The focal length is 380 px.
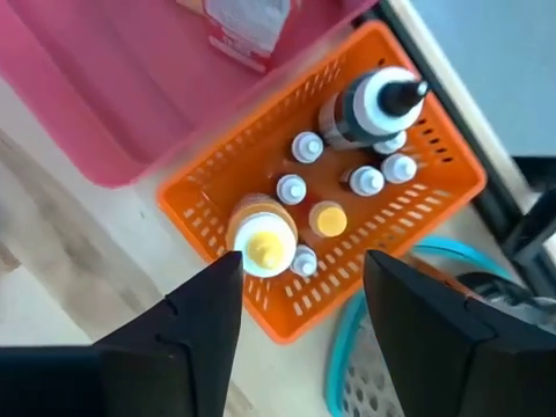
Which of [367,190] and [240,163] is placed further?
[240,163]

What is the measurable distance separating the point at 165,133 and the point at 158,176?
2.9 centimetres

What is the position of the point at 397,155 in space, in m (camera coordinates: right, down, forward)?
(0.072, -0.032, 0.225)

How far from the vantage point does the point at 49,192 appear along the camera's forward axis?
0.24m

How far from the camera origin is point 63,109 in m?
0.20

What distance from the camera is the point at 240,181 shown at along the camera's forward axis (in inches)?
10.03

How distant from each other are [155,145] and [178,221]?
3.01 inches

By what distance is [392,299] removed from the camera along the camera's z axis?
87 millimetres

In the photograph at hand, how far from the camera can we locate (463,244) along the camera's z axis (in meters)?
0.28

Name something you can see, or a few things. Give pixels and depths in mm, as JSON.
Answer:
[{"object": "dark-bodied bottle", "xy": [365, 105], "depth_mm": 163}, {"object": "orange basket", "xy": [434, 191], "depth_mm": 234}, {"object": "yellow bottle", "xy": [264, 236], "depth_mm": 159}]

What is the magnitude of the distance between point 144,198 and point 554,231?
270 mm

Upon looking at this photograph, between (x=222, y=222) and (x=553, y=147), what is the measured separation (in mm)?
1297

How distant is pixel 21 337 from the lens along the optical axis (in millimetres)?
252

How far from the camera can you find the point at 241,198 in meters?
0.25

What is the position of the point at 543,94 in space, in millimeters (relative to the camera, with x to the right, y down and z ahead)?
(817, -351, 1149)

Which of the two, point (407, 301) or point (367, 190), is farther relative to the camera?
point (367, 190)

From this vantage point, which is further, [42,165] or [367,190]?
[42,165]

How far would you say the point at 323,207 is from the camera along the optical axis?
19.8cm
